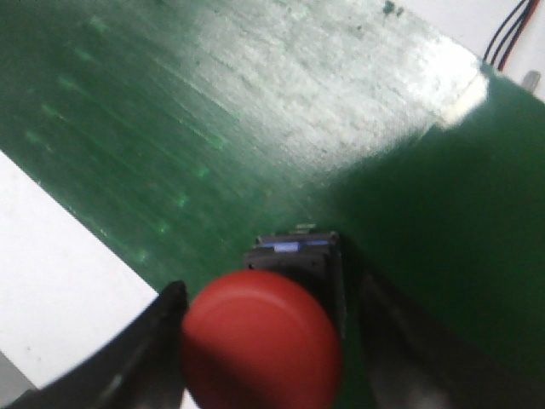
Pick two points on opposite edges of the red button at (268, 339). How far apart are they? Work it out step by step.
True size ~ 3.4 cm
Endpoints: (181, 339), (337, 339)
Size in pixels = 337 - 181 = 156 px
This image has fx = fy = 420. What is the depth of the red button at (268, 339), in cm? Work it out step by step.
Distance = focal length * true size / size in pixels = 420 * 3.4 / 156 = 9.2 cm
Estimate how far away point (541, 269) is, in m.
0.144
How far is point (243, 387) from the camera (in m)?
0.087
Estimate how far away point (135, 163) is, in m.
0.180
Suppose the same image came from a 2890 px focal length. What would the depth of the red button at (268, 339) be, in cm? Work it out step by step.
Distance = focal length * true size / size in pixels = 2890 * 3.4 / 156 = 63.0 cm
